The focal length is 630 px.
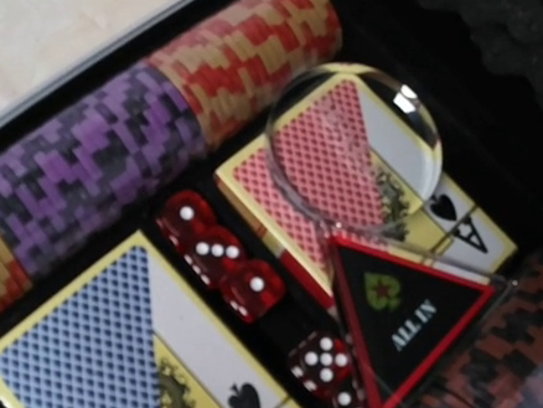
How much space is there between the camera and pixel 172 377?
7.03 inches

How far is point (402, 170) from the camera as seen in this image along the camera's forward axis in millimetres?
214

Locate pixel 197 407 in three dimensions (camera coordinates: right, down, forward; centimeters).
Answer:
(-2.1, 5.9, 17.7)

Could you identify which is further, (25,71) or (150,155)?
(25,71)

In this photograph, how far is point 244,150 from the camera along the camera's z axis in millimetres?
211

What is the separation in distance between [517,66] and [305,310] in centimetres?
11.2

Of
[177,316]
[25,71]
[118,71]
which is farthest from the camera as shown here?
[25,71]

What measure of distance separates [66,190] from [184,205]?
0.042 m

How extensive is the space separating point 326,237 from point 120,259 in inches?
2.55

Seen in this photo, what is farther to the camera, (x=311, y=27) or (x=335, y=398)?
(x=311, y=27)

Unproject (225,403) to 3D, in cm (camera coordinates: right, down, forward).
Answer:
(-1.3, 5.8, 17.9)

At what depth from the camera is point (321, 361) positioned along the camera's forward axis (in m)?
0.196

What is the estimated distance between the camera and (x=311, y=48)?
218mm

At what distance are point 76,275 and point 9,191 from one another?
3.3 cm

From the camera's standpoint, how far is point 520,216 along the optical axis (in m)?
0.218

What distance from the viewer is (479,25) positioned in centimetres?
21.2

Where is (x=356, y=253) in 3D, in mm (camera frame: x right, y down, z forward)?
(27, 16, 199)

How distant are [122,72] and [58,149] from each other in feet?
0.138

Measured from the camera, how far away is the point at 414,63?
0.223 metres

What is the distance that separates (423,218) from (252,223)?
2.32 inches

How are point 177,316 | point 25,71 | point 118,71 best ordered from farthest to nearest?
1. point 25,71
2. point 118,71
3. point 177,316

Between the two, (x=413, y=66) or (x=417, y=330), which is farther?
(x=413, y=66)

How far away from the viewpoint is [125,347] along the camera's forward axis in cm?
17.9
